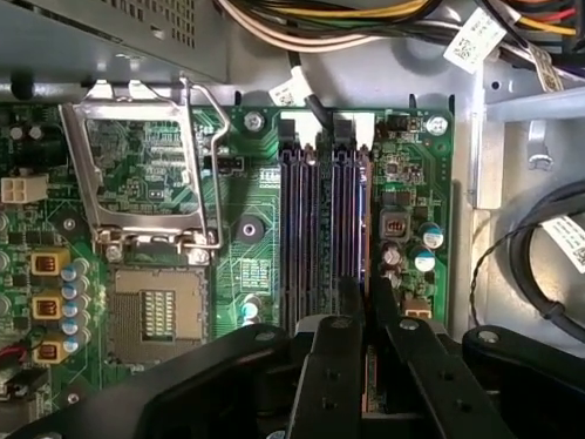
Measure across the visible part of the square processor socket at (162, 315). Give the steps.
Actual size: about 4.1 cm
Edges: (109, 315), (208, 315)
Size in pixels = 208 - 109 = 99 px
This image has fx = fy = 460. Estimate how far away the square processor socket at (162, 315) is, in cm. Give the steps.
Distance = focal length * actual size / size in pixels = 460 * 4.1 / 99 = 19.1 cm
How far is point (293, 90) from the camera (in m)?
0.19
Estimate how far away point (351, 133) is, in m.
0.17
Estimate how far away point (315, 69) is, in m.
0.19
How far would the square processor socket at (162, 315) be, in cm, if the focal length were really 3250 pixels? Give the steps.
Distance = focal length * actual size / size in pixels = 3250 * 4.1 / 99 = 134.6 cm
